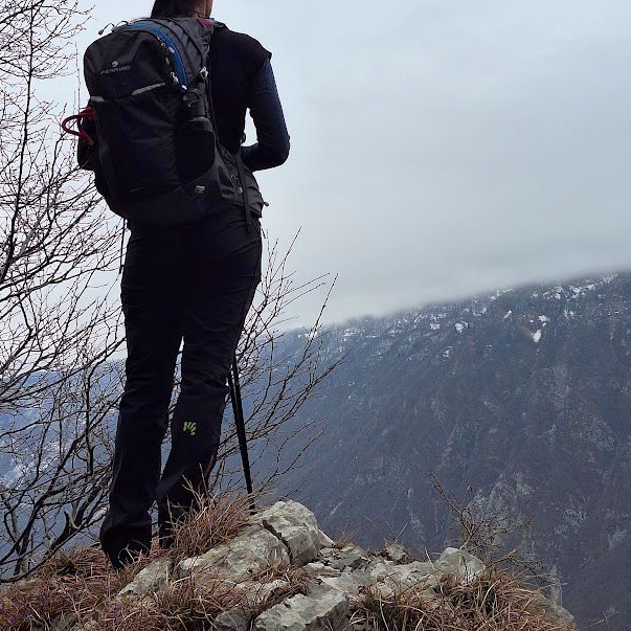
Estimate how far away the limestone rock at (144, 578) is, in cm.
321.7
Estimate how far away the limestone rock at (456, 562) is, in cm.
366.6
